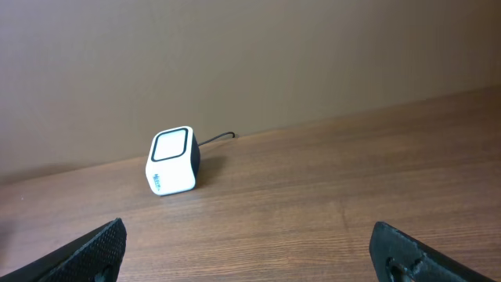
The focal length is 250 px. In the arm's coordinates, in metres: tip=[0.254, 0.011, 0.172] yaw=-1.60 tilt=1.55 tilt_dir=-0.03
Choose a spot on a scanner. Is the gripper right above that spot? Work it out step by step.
Scanner: at (174, 160)
Spot straight below the gripper: below the picture
Offset right in the picture: about -0.172 m
Offset up in the picture: about 0.333 m
Picture right, in the arm's axes = (cos(yaw), sin(yaw)) = (cos(-1.60), sin(-1.60)) = (-0.029, -1.000)
Picture up, in the arm's axes = (-sin(yaw), cos(yaw)) = (1.000, -0.029)
Move = offset right * picture right + offset up * picture up = -0.172 * (-0.029, -1.000) + 0.333 * (1.000, -0.029) = (0.338, 0.162) m
Goal = tip + move = (0.254, 0.011) + (0.338, 0.162) = (0.592, 0.173) m
Distance to move = sqrt(0.338^2 + 0.162^2) = 0.375 m
Lined up (within 0.02 m)? 0.375 >= 0.02, so no
